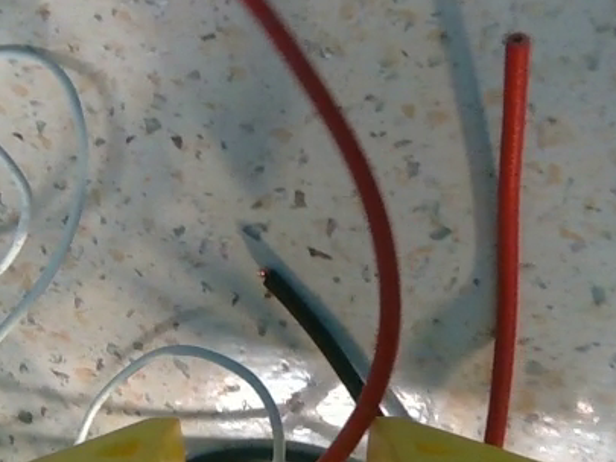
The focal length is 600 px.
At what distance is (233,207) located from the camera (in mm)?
106

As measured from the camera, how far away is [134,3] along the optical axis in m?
0.10

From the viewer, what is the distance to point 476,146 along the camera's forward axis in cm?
9.6

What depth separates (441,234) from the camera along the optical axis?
0.328ft

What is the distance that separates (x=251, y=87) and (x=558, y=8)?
4.8 cm

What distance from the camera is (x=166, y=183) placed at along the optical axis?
4.24 inches

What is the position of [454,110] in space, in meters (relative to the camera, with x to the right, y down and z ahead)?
(0.023, -0.019, 0.095)

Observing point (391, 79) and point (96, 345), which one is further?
point (96, 345)

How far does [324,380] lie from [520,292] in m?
0.04

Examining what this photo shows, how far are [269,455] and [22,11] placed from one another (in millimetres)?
96

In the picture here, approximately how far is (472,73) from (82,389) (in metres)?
0.10

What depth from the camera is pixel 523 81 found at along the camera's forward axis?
0.09m

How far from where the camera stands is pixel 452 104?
9.5 cm

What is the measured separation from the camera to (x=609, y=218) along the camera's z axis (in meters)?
0.09

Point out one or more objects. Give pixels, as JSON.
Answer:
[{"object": "black cable", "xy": [314, 333]}, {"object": "white cable", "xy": [84, 148]}, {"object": "red cable", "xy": [390, 298]}]

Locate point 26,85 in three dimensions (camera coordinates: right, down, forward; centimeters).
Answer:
(-5.3, -2.8, 10.9)
